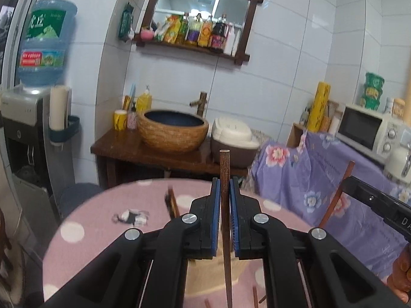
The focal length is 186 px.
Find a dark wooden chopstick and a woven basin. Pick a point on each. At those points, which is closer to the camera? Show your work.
Dark wooden chopstick: at (224, 165), depth ≈ 11.9 cm
Woven basin: at (173, 129), depth ≈ 80.0 cm
Compare the depths: 11.9 < 80.0
Answer: dark wooden chopstick
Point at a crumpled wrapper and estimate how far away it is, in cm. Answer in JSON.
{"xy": [131, 217], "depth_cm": 42.7}
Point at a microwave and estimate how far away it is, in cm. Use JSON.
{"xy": [373, 129], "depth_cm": 78.1}
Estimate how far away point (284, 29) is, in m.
1.150
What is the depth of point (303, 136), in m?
1.197
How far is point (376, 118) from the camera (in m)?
0.757
